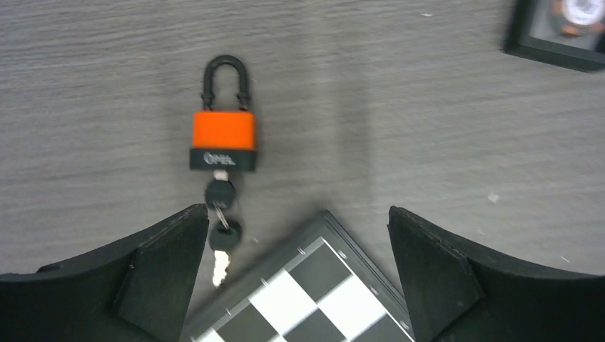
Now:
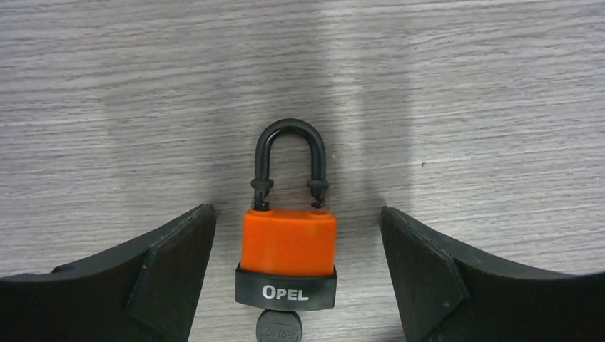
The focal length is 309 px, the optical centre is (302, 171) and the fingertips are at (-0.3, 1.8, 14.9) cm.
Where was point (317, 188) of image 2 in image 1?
[243, 98]
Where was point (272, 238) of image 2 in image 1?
[212, 125]
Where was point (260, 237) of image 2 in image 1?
[204, 126]
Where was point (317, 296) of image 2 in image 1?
[241, 163]
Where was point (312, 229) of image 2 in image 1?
[237, 118]
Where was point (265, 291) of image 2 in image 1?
[207, 159]
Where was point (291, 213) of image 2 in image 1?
[226, 112]
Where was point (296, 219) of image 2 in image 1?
[226, 113]
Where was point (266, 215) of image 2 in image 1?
[209, 112]
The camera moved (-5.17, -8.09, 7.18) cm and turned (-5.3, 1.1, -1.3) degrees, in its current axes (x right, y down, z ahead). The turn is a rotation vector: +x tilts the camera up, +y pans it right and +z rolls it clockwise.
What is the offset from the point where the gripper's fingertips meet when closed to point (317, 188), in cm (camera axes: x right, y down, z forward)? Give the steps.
Same point in image 1: (243, 98)
Lens distortion: small
With the camera's turn undone = (243, 98) rotated by (5.3, -1.1, 1.3) degrees = (237, 65)
Parallax in y = 65 - 188 = -123 px
Pixels from centre = 65 - 171 = -106 px
Depth = (focal length * move down - pixels from centre * move ahead) / parallax = (309 * (-8.09) - (-106) * 7.18) / (-123) = (-2499.81 - (-761.08)) / (-123) = -1738.73 / (-123) = 14.1 cm
Right of the camera = (x - centre x) * depth / focal length = (317 - 302) * 14.1 / 309 = 0.7 cm
Down from the camera = (y - centre y) * depth / focal length = (188 - 171) * 14.1 / 309 = 0.8 cm
Offset = (right, down, depth) - fingertips = (0.7, 0.8, 14.1) - (-0.3, 1.8, 14.9) = (1.0, -1.0, -0.8) cm
If I closed now, would that point be between the fingertips? maybe
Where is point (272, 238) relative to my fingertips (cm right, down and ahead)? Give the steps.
Same point in image 1: (212, 125)
Lens distortion: small
With the camera's turn undone = (212, 125) rotated by (5.3, -1.1, 1.3) degrees = (205, 93)
Parallax in y = 93 - 238 = -145 px
Pixels from centre = 93 - 171 = -78 px
Depth = (focal length * move down - pixels from centre * move ahead) / parallax = (309 * (-8.09) - (-78) * 7.18) / (-145) = (-2499.81 - (-560.04)) / (-145) = -1939.77 / (-145) = 13.4 cm
Right of the camera = (x - centre x) * depth / focal length = (272 - 302) * 13.4 / 309 = -1.3 cm
Down from the camera = (y - centre y) * depth / focal length = (238 - 171) * 13.4 / 309 = 2.9 cm
Offset = (right, down, depth) - fingertips = (-1.3, 2.9, 13.4) - (-0.3, 1.8, 14.9) = (-1.0, 1.1, -1.5) cm
If I closed now, would that point be between the fingertips? yes
